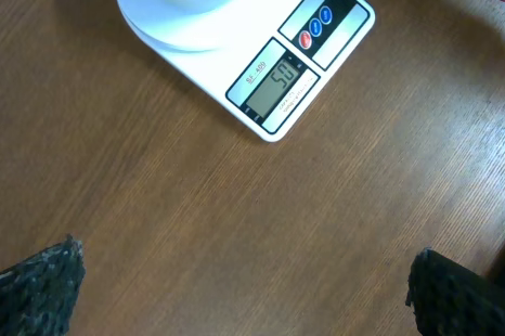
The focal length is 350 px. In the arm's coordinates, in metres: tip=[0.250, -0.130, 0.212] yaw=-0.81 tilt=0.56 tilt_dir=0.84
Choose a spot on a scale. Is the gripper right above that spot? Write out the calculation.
Scale: at (262, 49)
Going straight down, the gripper lands at: (262, 204)
Error right in the picture ≈ 0.000 m
Error up in the picture ≈ 0.134 m
Picture right, in the arm's axes = (cos(yaw), sin(yaw)) = (cos(-0.81), sin(-0.81)) = (0.689, -0.724)
Picture up, in the arm's axes = (-sin(yaw), cos(yaw)) = (0.724, 0.689)
Move = error right · picture right + error up · picture up = 0.000 · (0.689, -0.724) + 0.134 · (0.724, 0.689) = (0.097, 0.092) m
Goal = tip + move = (0.250, -0.130) + (0.097, 0.092) = (0.347, -0.038) m
Distance to move = √(0.097² + 0.092²) = 0.134 m
Lined up (within 0.02 m)? 0.134 ≥ 0.02, so no
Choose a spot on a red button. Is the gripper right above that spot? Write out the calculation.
Red button: at (306, 38)
Going straight down, the gripper lands at: (262, 204)
Error right in the picture ≈ 0.037 m
Error up in the picture ≈ 0.145 m
Picture right, in the arm's axes = (cos(yaw), sin(yaw)) = (cos(-0.81), sin(-0.81)) = (0.689, -0.724)
Picture up, in the arm's axes = (-sin(yaw), cos(yaw)) = (0.724, 0.689)
Move = error right · picture right + error up · picture up = 0.037 · (0.689, -0.724) + 0.145 · (0.724, 0.689) = (0.130, 0.073) m
Goal = tip + move = (0.250, -0.130) + (0.130, 0.073) = (0.380, -0.057) m
Distance to move = √(0.130² + 0.073²) = 0.149 m
Lined up (within 0.02 m)? 0.149 ≥ 0.02, so no
